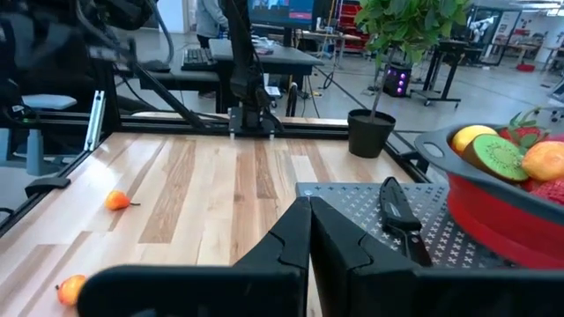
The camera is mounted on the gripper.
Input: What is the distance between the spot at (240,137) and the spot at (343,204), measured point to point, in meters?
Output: about 0.515 m
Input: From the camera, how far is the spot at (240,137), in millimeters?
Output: about 780 mm
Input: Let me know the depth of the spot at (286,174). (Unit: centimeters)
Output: about 62.7 cm
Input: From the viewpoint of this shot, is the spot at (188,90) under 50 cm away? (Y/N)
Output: N
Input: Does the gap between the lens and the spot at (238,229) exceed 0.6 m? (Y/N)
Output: N
